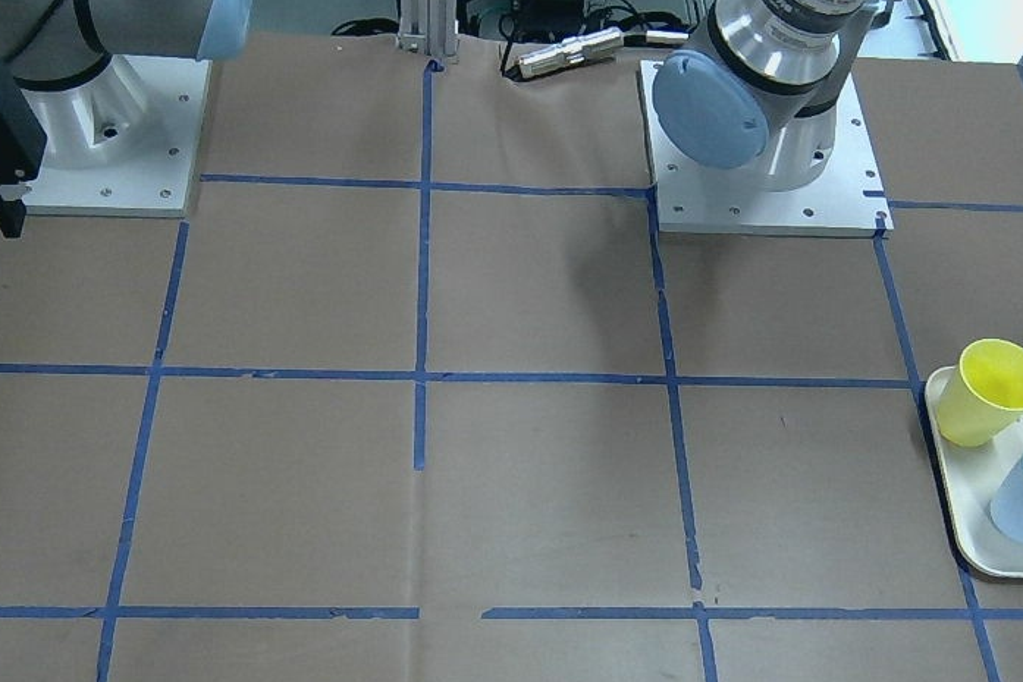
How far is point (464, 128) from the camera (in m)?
1.15
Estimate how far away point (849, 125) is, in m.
1.15
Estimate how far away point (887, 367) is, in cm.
99.8
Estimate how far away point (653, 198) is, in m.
1.09
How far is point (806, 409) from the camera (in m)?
0.98
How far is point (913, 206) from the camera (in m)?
1.11
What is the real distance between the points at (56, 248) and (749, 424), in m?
0.71
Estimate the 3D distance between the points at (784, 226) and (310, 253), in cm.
49.6
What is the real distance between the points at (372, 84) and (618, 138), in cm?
28.6
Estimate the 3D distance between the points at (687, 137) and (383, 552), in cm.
46.6
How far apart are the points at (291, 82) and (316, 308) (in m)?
0.32
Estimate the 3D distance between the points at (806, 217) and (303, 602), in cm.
65.7
